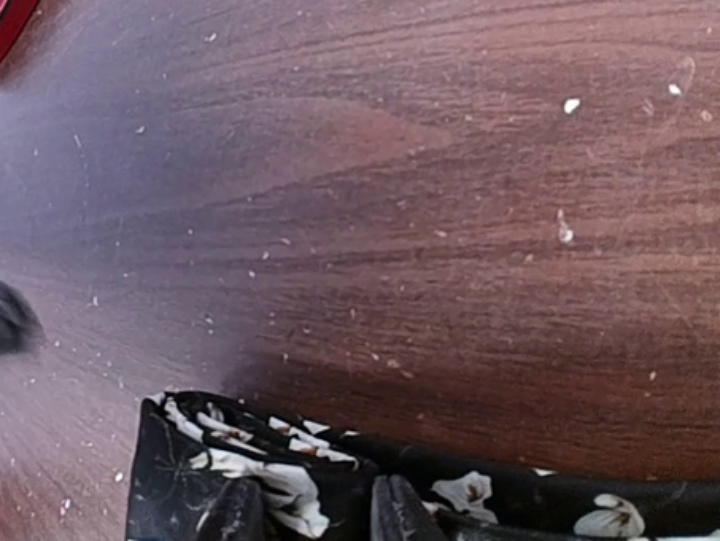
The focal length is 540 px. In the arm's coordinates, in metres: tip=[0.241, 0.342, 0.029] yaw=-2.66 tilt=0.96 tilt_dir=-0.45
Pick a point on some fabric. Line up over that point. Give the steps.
Fabric: at (531, 532)
Where the gripper would land: (316, 502)
Gap right in the image ≈ 0.037 m
Gap up in the image ≈ -0.005 m
Image right, in the arm's axes = (cos(yaw), sin(yaw)) = (cos(-2.66), sin(-2.66)) = (-0.886, -0.463)
Image up, in the arm's axes = (-sin(yaw), cos(yaw)) = (0.463, -0.886)
Move = gap right × image right + gap up × image up = 0.037 × (-0.886, -0.463) + (-0.005) × (0.463, -0.886) = (-0.035, -0.013) m
Target = tip + move = (0.241, 0.342) + (-0.035, -0.013) = (0.206, 0.329) m
Distance to move = √((-0.035)² + (-0.013)²) = 0.037 m
Lined up before moving (within 0.02 m)? 0.037 ≥ 0.02, so no
